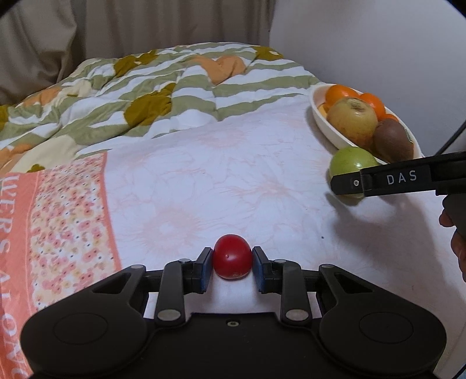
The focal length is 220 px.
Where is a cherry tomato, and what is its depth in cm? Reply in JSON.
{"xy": [232, 258], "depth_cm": 14.3}
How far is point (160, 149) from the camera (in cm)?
23.4
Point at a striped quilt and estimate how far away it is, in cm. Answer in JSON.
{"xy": [110, 104], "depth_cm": 55.1}
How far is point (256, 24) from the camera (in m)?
1.019
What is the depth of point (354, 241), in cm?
18.7
